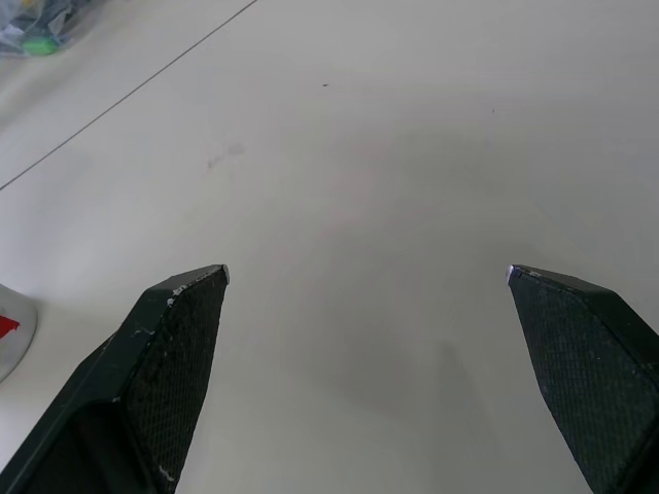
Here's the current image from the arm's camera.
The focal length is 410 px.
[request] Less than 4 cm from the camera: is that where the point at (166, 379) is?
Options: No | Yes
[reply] No
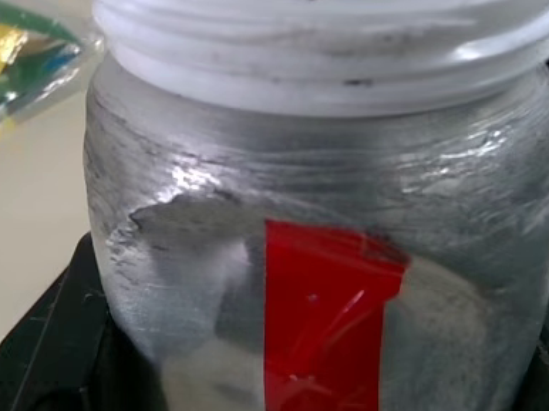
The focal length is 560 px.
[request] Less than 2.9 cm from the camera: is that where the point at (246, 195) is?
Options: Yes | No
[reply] No
